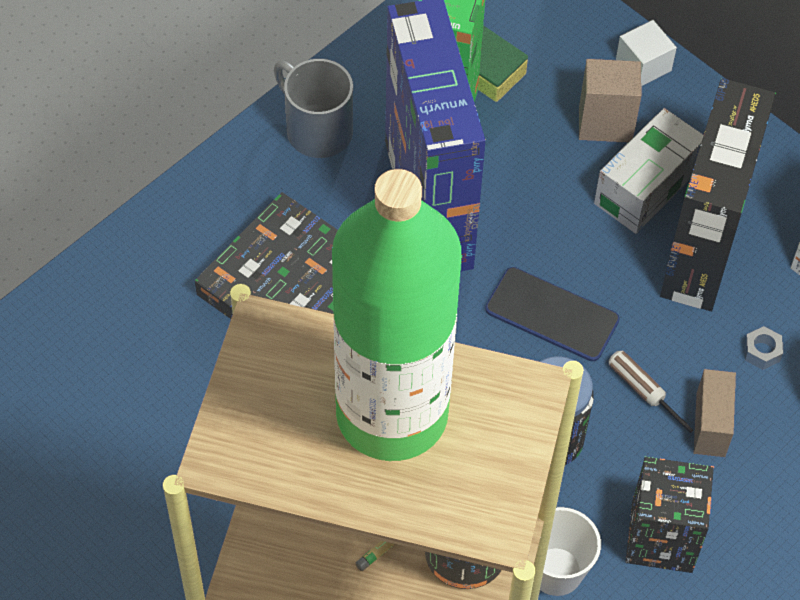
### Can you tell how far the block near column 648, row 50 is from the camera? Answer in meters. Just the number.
2.38

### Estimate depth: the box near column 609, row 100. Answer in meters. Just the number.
2.30

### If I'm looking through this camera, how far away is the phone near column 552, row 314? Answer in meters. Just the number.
2.24

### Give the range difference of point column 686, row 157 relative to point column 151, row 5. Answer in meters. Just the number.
-1.27

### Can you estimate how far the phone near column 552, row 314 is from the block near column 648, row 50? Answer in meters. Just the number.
0.36

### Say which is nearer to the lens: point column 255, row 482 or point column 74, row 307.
point column 255, row 482

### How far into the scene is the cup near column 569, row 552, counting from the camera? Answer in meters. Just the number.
2.09

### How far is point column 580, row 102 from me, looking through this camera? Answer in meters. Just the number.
2.37

